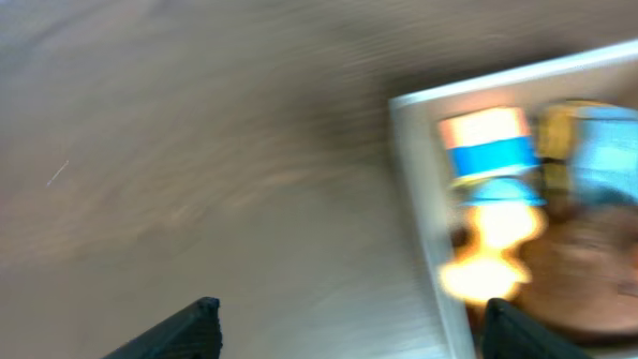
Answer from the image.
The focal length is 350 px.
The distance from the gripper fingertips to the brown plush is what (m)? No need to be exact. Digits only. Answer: 0.19
